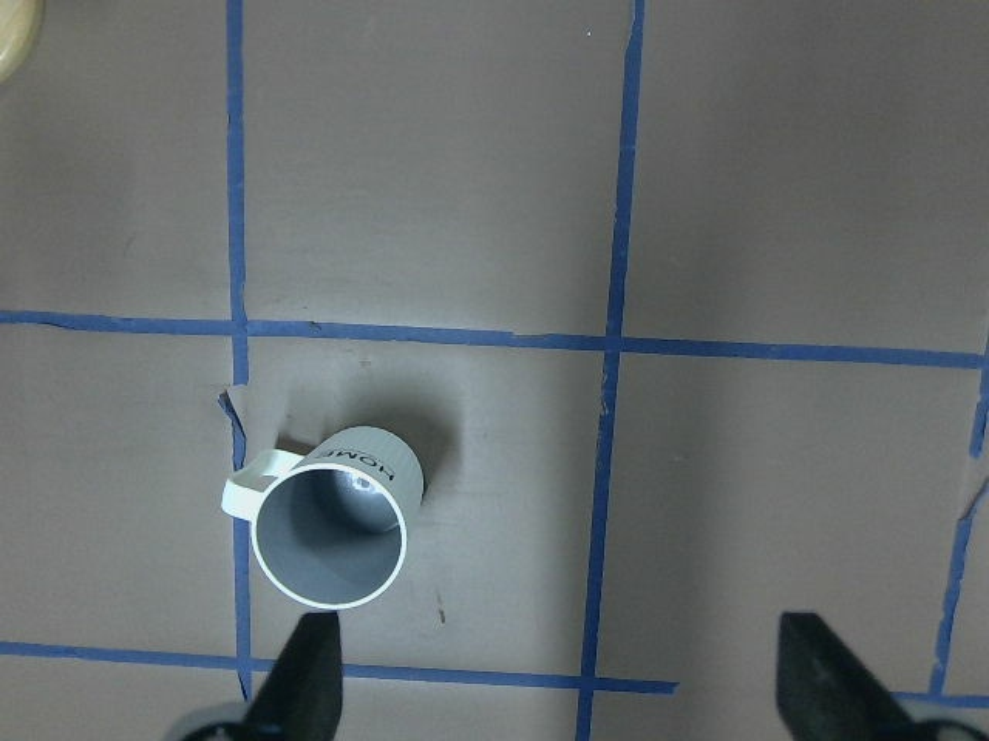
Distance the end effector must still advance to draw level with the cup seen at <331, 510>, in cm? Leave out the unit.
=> 31.0
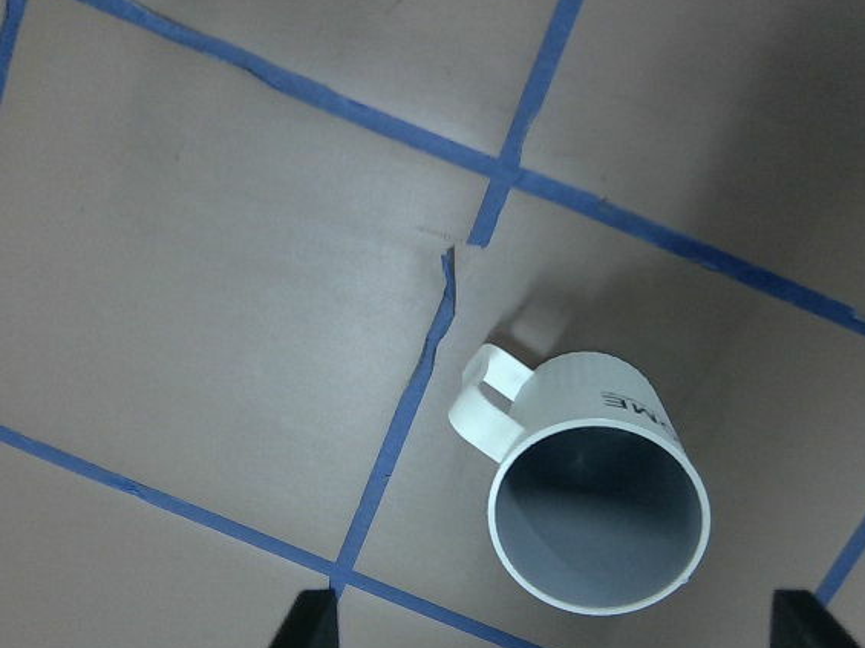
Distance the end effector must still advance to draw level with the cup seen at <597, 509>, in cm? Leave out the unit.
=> 18.6
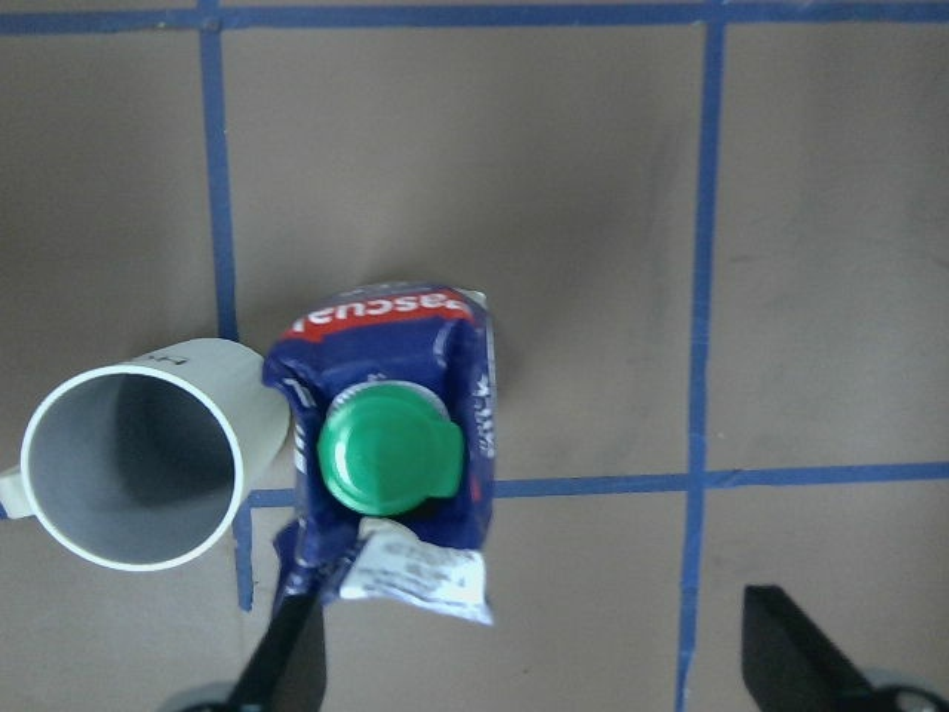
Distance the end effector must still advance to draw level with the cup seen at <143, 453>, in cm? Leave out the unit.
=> 18.5
